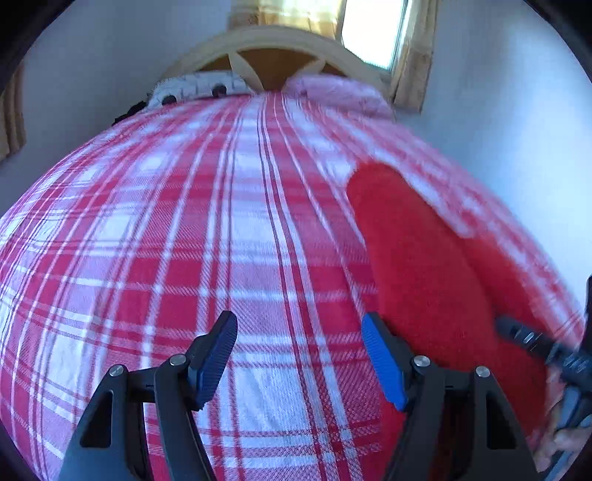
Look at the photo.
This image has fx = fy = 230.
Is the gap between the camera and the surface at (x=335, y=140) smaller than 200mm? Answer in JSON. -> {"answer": false}
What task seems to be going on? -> handling a red cloth
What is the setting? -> a bedroom
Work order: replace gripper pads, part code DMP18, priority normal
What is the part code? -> DMP18
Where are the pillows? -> on the bed, by the headboard
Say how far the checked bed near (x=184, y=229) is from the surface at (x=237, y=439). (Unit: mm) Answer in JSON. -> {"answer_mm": 194}
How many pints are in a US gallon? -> 8 pints
